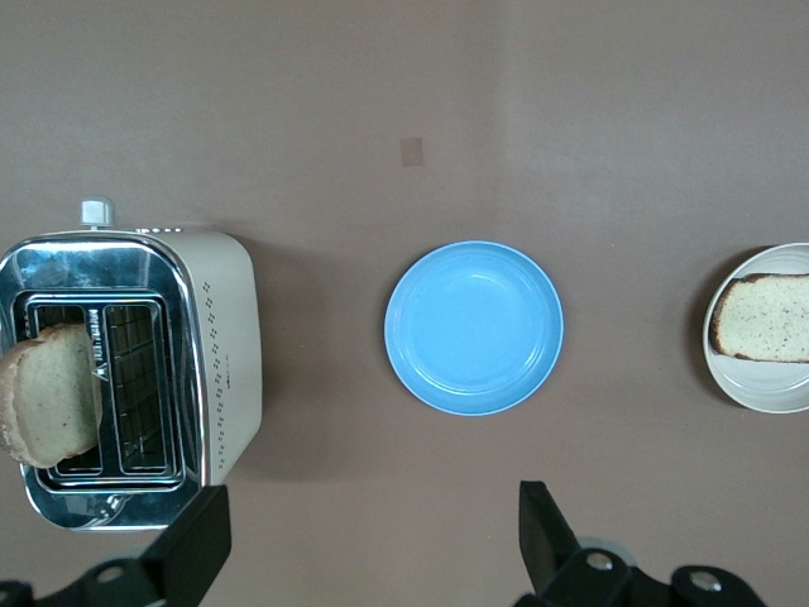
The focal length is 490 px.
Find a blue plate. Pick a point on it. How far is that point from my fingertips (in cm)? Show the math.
Where the fingertips would meet: pixel (377, 494), depth ≈ 16.4 cm
Blue plate: pixel (473, 319), depth ≈ 55.8 cm
Forward = object depth - fingertip depth = 55.8 - 16.4 = 39.4 cm
Right of the fingertips ≈ 8.4 cm
Down from the fingertips ≈ -5.1 cm
Distance = √(forward² + right² + down²) = √(39.4² + 8.4² + (-5.1)²) = 40.6 cm
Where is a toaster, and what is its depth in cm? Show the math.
Location: (161, 297)
Edges: (123, 230), (142, 529)
Size in pixels = √((142 - 123)² + (529 - 230)²) = 300 px
True size ≈ 24.9 cm
Depth = focal length × true size / size in pixels = 490 × 24.9 / 300 = 40.7 cm
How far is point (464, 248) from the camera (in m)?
0.535
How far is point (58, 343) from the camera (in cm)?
37.1
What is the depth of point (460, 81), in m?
0.521
